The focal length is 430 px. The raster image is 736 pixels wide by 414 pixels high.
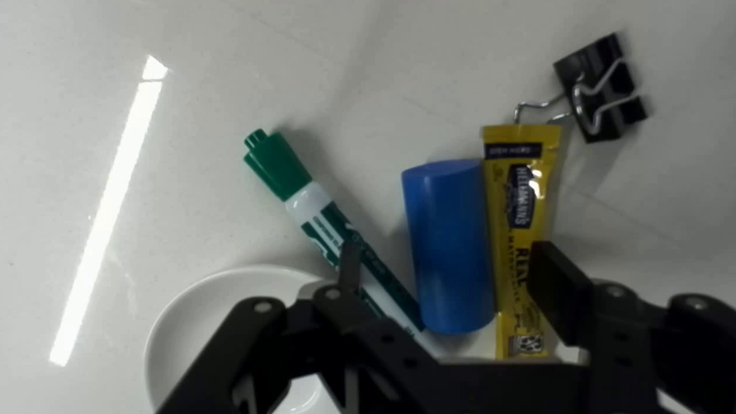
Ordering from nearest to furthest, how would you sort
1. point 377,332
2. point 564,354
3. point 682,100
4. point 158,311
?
point 377,332
point 682,100
point 564,354
point 158,311

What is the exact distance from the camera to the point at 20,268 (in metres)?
0.211

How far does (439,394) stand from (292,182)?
4.26 inches

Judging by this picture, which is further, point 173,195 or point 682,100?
point 173,195

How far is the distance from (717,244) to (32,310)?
12.11 inches

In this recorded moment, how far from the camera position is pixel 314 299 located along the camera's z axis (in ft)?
0.388

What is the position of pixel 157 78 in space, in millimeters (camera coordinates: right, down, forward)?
(-85, -52, 175)

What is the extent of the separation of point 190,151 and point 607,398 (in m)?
0.168

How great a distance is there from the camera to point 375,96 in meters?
0.165

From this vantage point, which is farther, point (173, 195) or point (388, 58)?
point (173, 195)

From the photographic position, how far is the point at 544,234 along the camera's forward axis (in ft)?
0.555

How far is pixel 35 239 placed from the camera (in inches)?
8.08

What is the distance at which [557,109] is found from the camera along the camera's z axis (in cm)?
15.6

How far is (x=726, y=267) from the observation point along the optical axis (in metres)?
0.164

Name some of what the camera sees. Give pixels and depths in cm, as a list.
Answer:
- shallow white dish [185,324]: 19.5 cm
- black binder clip [604,89]: 14.6 cm
- blue cylinder [448,247]: 14.9 cm
- green marker [283,165]: 16.4 cm

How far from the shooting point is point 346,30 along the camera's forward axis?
160 millimetres

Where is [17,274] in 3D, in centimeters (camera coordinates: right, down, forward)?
(-17.2, 3.3, 21.2)

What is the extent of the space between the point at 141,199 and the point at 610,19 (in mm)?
198
